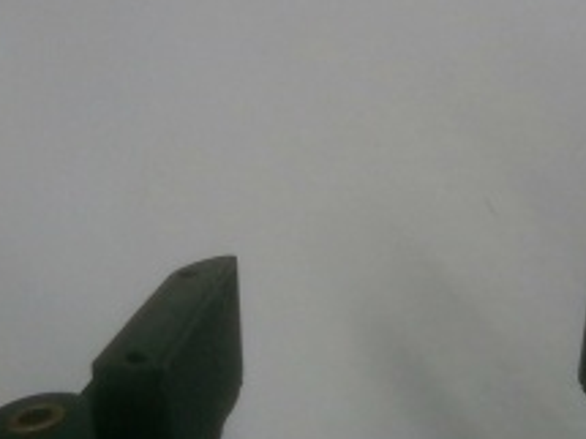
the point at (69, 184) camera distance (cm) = 21
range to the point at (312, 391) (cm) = 17
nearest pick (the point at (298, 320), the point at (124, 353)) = point at (124, 353)
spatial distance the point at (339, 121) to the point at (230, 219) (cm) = 5
